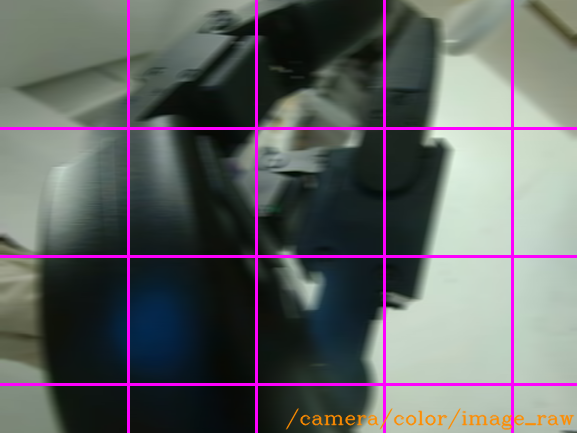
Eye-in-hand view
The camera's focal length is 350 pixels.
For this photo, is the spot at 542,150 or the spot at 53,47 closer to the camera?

The spot at 542,150.

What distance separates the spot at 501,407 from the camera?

0.19 m.

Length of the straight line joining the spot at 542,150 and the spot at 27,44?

3.78 m.

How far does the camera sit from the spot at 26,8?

2.69 m.

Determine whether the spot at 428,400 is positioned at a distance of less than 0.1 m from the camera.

No.

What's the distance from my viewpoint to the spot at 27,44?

2.92 m.

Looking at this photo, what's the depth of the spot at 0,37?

2.71 m.

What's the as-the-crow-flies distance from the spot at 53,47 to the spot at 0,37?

0.45 m.

